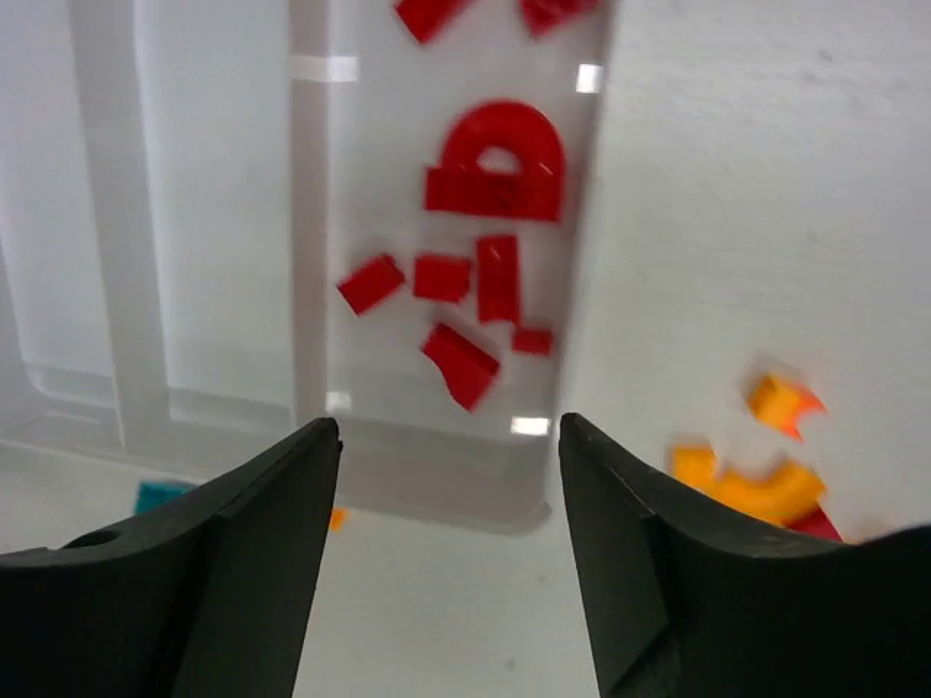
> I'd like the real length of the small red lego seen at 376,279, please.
0.9 inches
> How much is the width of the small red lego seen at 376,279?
0.6 inches
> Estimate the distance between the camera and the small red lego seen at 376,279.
8.7 inches
